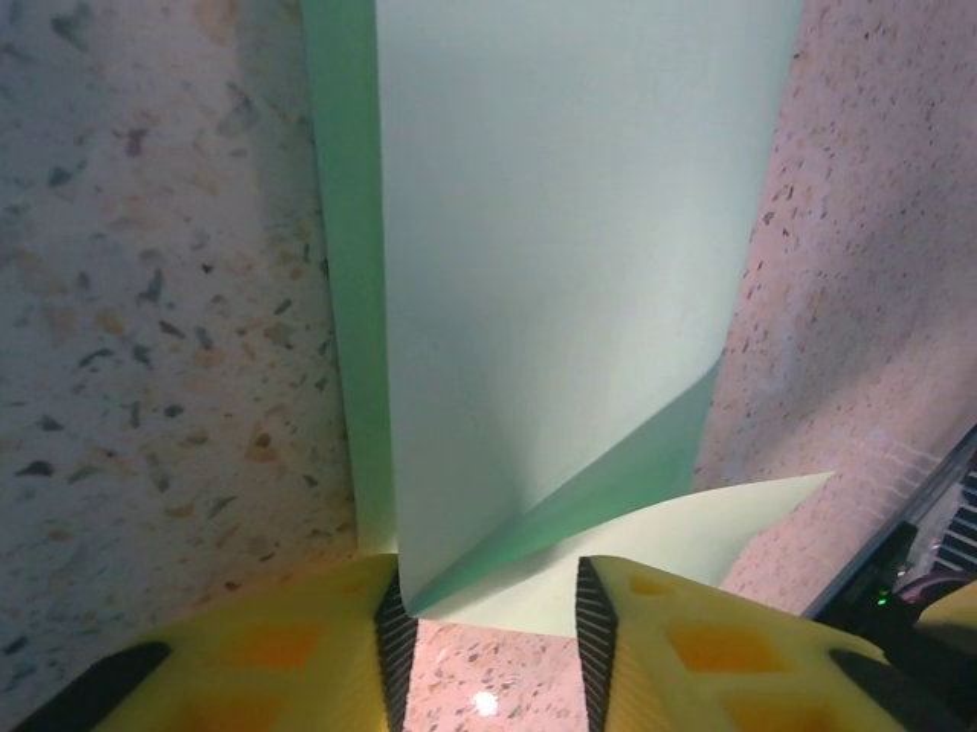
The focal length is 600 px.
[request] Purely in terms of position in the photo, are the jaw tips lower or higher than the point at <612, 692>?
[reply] Higher
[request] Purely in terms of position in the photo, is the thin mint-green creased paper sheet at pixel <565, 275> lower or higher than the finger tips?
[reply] Higher
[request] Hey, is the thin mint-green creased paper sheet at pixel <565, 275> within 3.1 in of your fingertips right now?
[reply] Yes
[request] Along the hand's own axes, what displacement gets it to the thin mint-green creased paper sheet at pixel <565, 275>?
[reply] Right by 0.4 in, up by 1.8 in, forward by 0.7 in
